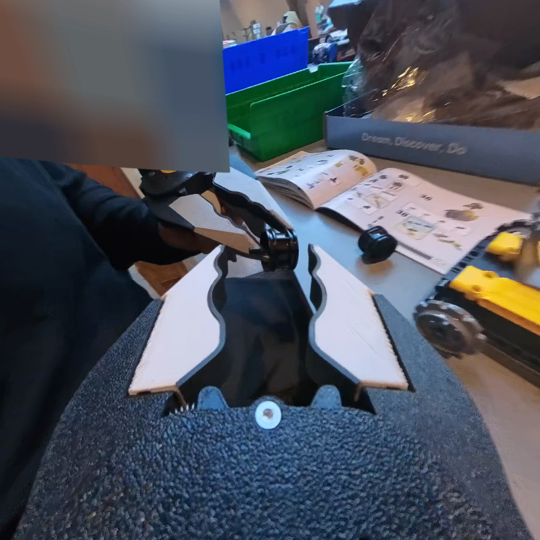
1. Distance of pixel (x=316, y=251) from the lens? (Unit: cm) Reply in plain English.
Measured from the camera, pixel (x=316, y=251) is 12.5 cm away.
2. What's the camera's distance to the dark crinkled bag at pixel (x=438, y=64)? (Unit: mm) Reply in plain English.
The dark crinkled bag at pixel (x=438, y=64) appears at a camera distance of 325 mm.
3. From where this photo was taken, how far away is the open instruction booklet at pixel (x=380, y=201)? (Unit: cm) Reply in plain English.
Relative to the camera, the open instruction booklet at pixel (x=380, y=201) sits at a depth of 27.6 cm.
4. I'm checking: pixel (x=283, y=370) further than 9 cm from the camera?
yes
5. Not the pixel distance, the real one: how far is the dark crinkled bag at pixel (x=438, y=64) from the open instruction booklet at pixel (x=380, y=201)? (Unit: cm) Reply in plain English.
Straight-line distance, the dark crinkled bag at pixel (x=438, y=64) to the open instruction booklet at pixel (x=380, y=201): 24.1 cm.
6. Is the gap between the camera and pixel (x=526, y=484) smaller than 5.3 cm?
no
